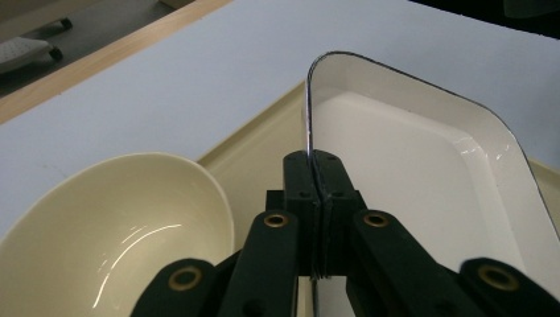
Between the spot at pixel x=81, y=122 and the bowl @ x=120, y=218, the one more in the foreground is the bowl @ x=120, y=218.
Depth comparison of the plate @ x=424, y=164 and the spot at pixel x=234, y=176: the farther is the spot at pixel x=234, y=176.
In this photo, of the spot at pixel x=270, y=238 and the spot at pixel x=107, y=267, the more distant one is the spot at pixel x=107, y=267.
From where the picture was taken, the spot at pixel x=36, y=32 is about 1.655 m away.
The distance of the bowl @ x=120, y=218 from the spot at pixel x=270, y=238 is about 0.169 m.
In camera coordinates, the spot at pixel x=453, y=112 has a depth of 0.223 m.
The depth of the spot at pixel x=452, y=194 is 0.197 m.
